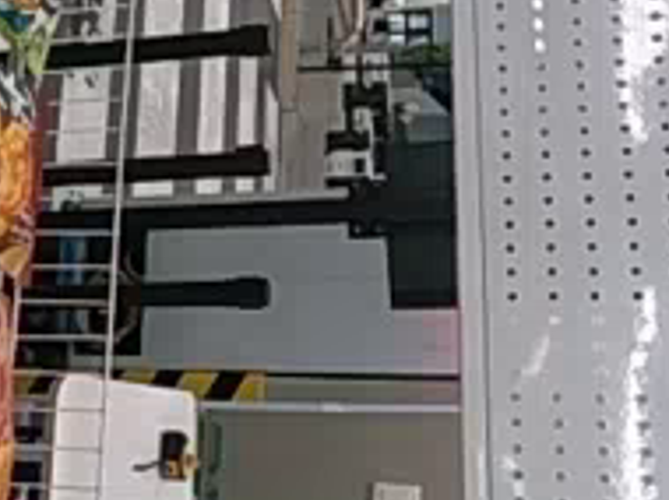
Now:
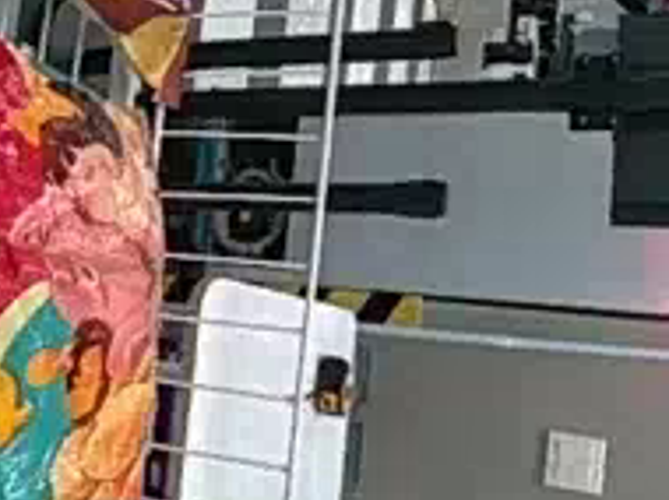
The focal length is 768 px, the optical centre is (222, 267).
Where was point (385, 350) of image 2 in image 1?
[233, 423]
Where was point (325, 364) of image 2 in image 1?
[167, 437]
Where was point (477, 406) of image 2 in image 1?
[314, 466]
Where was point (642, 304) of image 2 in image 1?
[439, 368]
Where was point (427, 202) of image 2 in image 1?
[253, 295]
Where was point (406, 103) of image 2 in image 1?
[224, 220]
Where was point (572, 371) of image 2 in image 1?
[388, 429]
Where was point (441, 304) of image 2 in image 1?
[279, 379]
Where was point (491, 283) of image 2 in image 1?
[318, 358]
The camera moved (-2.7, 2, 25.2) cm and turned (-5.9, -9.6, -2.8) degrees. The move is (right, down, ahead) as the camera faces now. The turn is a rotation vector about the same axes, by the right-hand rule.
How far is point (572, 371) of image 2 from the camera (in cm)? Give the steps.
In image 1: (388, 429)
Lens distortion: small
With the camera's turn undone = (388, 429) rotated by (5.9, 9.6, 2.8) degrees = (518, 365)
Parallax in x = 518 − 572 = -54 px
Pixels from centre = 518 − 222 = 296 px
Depth = (focal length × move right − pixels from centre × move ahead) / parallax = (768 × (-2.7) − 296 × 25.2) / (-54) = (-2073.6 − 7459.2) / (-54) = -9532.8 / (-54) = 176.5 cm
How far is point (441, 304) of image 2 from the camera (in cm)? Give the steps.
In image 1: (279, 379)
Lens distortion: small
With the camera's turn undone = (279, 379) rotated by (5.9, 9.6, 2.8) degrees = (406, 307)
Parallax in x = 406 − 441 = -35 px
Pixels from centre = 406 − 222 = 184 px
Depth = (focal length × move right − pixels from centre × move ahead) / parallax = (768 × (-2.7) − 184 × 25.2) / (-35) = (-2073.6 − 4636.8) / (-35) = -6710.4 / (-35) = 191.7 cm
